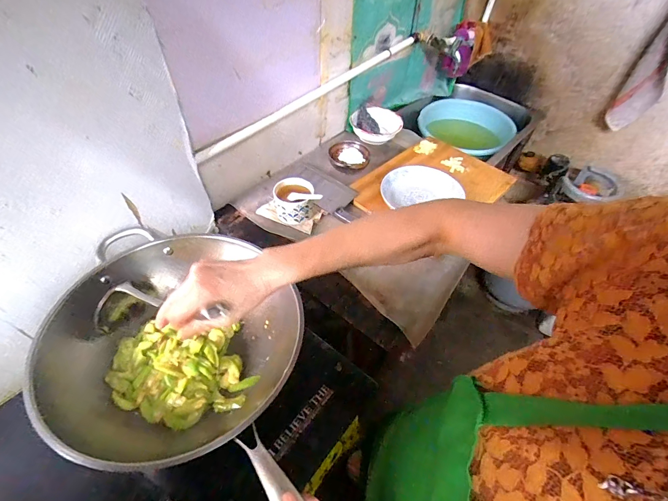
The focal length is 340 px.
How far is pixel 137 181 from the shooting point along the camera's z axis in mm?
595

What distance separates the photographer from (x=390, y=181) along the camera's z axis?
82.8 cm

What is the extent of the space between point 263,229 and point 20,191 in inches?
15.97

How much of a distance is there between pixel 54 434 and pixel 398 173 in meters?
0.77

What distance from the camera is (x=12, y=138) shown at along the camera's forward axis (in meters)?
0.44

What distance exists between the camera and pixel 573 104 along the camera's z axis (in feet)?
3.86

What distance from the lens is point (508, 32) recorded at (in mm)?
1161

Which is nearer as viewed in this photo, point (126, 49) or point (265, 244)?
point (126, 49)

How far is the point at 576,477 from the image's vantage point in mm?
176

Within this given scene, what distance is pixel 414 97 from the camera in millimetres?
1206

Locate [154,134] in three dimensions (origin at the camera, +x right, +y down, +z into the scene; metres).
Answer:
(-0.306, -0.197, 0.573)

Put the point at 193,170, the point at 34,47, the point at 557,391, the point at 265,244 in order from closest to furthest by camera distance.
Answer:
the point at 557,391 < the point at 34,47 < the point at 193,170 < the point at 265,244

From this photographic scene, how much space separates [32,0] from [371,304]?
0.63m

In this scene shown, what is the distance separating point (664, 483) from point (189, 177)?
0.72 metres

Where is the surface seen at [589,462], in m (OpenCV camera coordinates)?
(0.131, 0.109, 0.173)

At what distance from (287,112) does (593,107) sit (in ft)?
3.53

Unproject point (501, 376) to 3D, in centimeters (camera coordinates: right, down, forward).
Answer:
(11.5, 8.7, 23.1)

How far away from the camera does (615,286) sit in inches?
7.82

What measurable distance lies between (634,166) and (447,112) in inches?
26.37

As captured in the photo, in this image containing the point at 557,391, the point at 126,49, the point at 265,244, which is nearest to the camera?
the point at 557,391

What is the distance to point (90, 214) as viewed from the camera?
22.05 inches

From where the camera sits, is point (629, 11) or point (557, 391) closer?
point (557, 391)

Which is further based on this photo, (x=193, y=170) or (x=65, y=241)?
(x=193, y=170)
